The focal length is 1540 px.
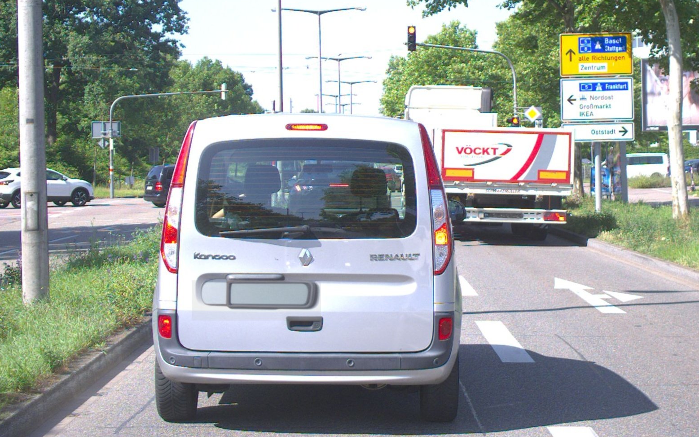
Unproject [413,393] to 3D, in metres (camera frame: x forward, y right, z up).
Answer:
(8.06, 0.33, -0.91)

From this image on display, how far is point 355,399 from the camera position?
26.2 feet

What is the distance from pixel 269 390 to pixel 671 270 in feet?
49.3

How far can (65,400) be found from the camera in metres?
9.38

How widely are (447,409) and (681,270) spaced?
13706 millimetres

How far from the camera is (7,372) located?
29.8 ft

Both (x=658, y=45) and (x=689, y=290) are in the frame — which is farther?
(x=658, y=45)

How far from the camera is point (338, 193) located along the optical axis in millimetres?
8151

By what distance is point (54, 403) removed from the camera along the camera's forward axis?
9051mm

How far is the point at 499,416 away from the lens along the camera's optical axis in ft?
31.2

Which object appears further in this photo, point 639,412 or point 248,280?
point 639,412

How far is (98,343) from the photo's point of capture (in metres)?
11.2

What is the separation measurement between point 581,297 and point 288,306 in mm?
10409

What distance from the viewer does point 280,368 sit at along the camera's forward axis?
26.4 ft

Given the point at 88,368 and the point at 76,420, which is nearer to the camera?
the point at 76,420

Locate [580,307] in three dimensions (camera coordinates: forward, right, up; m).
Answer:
(16.80, 2.52, -0.97)

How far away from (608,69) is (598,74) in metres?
0.31

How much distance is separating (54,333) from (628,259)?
16113mm

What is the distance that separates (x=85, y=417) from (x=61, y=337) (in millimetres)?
1840

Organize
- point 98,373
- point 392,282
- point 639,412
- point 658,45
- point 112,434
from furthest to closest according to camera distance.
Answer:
point 658,45
point 98,373
point 639,412
point 112,434
point 392,282

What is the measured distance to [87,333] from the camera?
37.2ft

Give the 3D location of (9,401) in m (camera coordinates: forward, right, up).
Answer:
(8.56, -1.89, -1.01)

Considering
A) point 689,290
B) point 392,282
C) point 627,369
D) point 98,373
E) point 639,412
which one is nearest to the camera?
point 392,282
